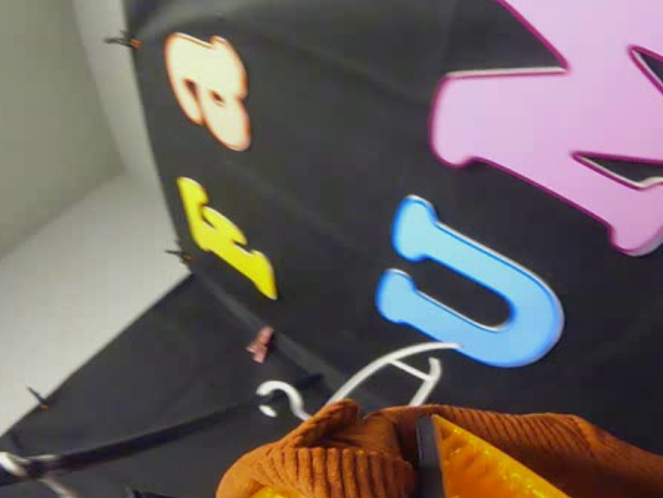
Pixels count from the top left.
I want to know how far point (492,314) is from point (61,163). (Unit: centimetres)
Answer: ~246.4 cm
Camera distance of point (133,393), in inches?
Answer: ~52.7 in
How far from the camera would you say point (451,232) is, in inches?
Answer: ~23.9 in
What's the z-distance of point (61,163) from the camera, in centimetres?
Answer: ~228.1 cm
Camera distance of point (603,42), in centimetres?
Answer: ~30.3 cm
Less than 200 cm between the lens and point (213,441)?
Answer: yes
